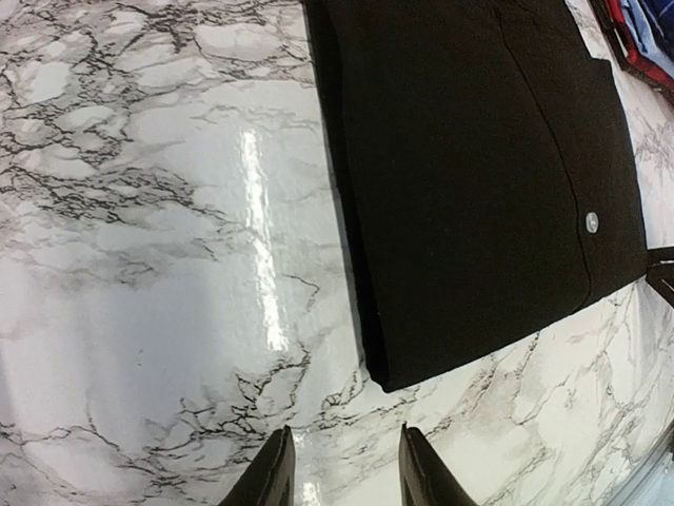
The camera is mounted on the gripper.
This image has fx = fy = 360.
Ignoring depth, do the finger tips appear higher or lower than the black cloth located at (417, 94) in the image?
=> lower
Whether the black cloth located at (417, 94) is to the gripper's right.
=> yes
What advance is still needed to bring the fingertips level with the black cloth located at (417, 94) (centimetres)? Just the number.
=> 11.2
